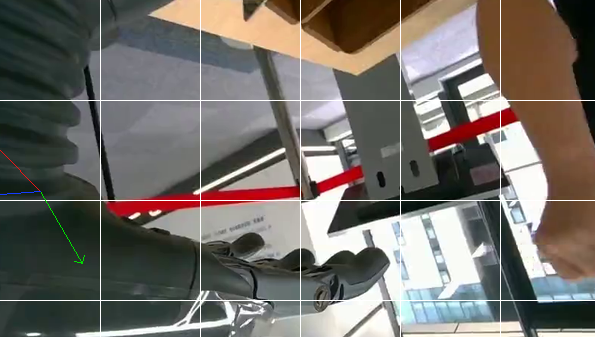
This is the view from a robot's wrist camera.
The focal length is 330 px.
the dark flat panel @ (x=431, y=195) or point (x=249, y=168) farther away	Point (x=249, y=168)
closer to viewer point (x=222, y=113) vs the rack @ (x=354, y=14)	The rack @ (x=354, y=14)
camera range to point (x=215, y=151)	353 cm
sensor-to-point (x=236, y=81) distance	218 cm
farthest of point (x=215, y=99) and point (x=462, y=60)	Point (x=462, y=60)
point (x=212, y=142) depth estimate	322 cm
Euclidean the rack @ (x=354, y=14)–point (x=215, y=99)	227 cm
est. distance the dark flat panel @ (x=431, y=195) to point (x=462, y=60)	257 cm
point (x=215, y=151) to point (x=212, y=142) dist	33 cm
